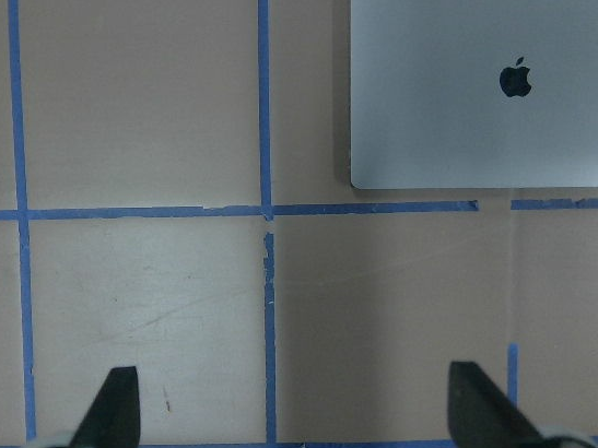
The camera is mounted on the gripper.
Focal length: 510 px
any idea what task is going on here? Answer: Can't tell for sure, the gripper is just open above a taped-off surface and isn't holding anything.
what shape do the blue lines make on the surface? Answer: They form a rectangular grid, with a few gaps in the lines.
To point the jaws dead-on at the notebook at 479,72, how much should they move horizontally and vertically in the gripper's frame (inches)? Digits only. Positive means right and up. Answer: 7.9, 5.3
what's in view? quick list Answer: closed laptop, blue tape lines, flat surface, gripper fingers
